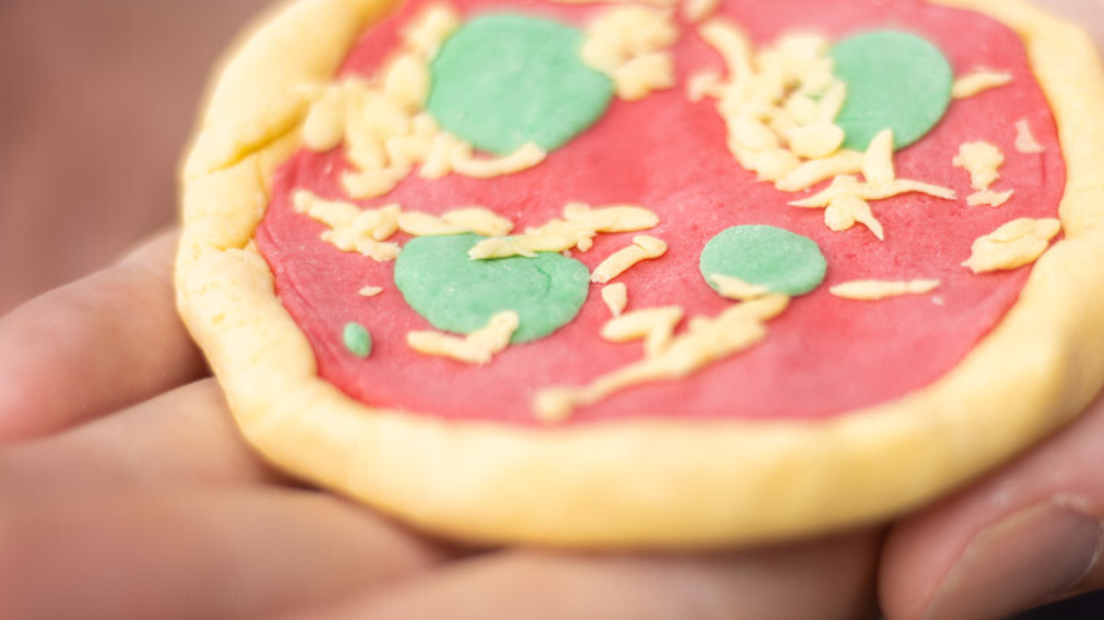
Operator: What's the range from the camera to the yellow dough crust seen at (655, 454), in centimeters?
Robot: Estimated at 13.7cm.
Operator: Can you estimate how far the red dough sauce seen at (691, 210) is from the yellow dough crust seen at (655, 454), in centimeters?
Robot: It comes to 3.5cm.
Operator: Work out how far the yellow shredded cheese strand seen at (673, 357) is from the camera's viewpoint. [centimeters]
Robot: Its depth is about 14.7cm.
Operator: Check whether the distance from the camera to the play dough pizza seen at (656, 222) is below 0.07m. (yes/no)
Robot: No.
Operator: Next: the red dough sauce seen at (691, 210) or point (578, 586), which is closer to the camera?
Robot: Pretty sure it's point (578, 586).
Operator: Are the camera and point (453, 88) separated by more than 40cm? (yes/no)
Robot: No.
